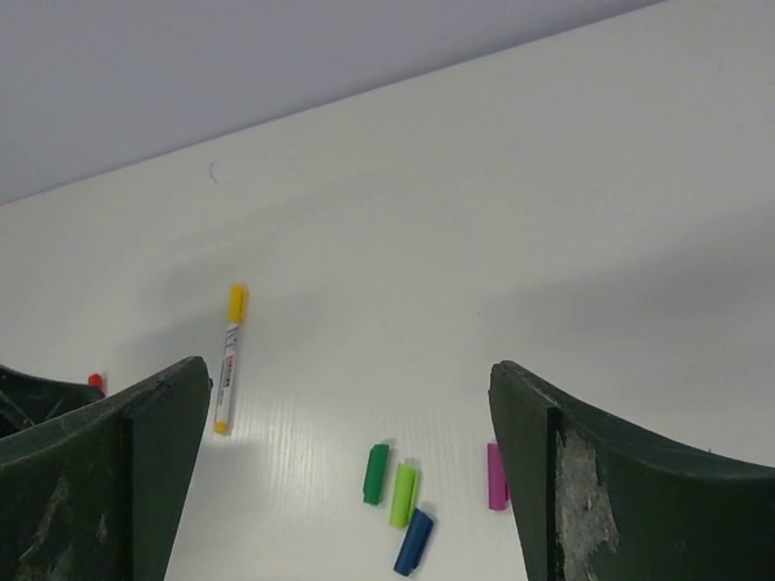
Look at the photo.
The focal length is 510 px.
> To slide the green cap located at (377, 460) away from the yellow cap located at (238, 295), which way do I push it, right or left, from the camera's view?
right
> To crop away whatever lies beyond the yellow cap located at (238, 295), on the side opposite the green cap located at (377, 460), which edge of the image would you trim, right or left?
left
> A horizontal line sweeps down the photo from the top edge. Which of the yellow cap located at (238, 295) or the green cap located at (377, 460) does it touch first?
the yellow cap
